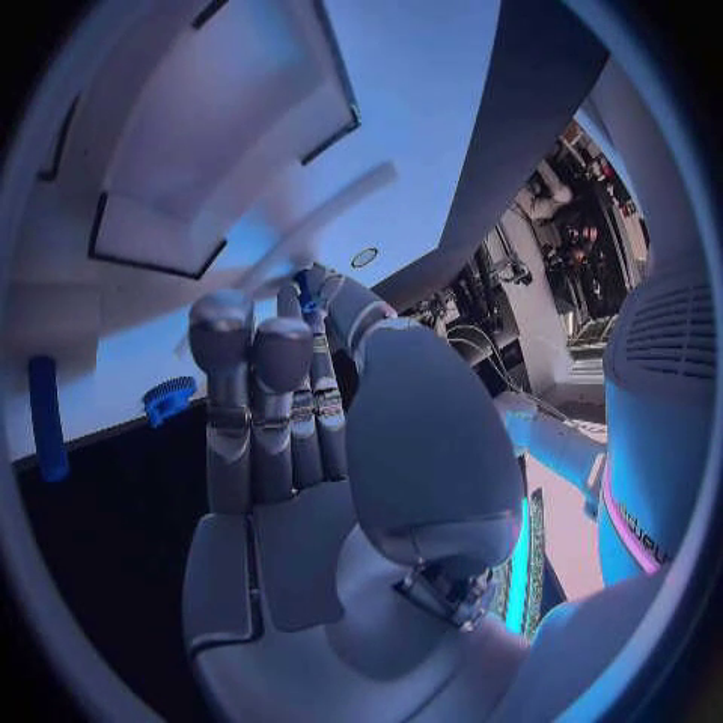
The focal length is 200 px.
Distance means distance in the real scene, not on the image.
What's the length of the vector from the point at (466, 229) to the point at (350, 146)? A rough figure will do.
~218 millimeters.

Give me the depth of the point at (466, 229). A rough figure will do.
~215 millimeters.

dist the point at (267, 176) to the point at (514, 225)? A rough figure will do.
~3037 millimeters.

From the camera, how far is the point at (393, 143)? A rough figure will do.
~69 millimeters.

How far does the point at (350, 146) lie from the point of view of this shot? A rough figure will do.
~62 millimeters.

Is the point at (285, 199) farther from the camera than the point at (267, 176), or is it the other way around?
The point at (285, 199).

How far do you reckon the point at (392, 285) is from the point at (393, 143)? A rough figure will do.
~230 millimeters.

